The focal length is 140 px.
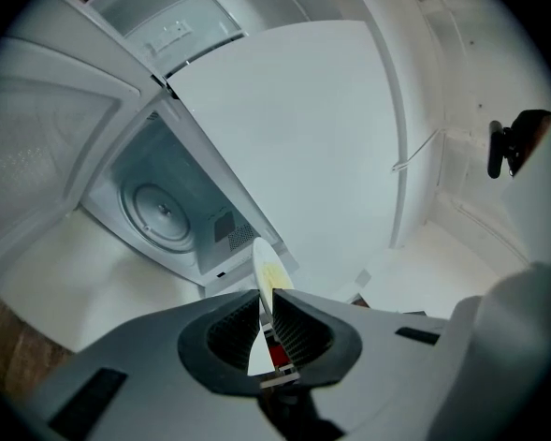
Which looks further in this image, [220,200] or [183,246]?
[220,200]

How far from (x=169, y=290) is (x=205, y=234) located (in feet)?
0.684

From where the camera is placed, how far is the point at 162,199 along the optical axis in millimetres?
308

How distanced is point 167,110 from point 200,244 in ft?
1.109

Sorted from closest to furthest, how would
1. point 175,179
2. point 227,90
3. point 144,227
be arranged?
point 227,90
point 144,227
point 175,179

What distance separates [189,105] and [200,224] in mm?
371

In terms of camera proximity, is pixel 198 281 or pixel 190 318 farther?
pixel 198 281

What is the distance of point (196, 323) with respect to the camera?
2.17 inches

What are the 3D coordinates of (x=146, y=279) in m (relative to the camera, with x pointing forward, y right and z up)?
(0.210, -0.259, -0.121)

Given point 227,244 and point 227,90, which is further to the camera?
point 227,244

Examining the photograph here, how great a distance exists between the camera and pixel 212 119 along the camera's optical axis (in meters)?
0.168

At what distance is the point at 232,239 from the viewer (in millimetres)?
360

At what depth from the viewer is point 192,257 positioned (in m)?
0.319

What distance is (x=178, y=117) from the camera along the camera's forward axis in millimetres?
141

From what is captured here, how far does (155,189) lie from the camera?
12.10 inches

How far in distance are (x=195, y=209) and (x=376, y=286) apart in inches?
86.61

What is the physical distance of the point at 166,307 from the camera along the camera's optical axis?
0.704ft

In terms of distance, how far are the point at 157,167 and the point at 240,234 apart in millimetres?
347

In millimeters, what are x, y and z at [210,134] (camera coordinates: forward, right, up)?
(180, -95, 129)

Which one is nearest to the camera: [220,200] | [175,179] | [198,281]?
[198,281]

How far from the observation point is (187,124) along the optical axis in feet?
0.496

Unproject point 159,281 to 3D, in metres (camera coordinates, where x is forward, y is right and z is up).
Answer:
(0.237, -0.249, -0.133)

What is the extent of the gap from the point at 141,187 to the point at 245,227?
28.7 centimetres
